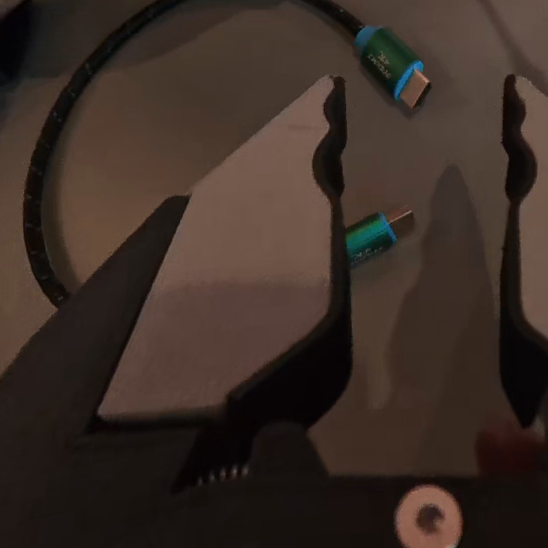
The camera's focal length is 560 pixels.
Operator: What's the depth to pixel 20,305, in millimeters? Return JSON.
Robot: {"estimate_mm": 282}
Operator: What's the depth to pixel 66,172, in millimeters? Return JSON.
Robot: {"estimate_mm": 291}
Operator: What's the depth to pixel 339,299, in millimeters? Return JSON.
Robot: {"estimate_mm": 79}
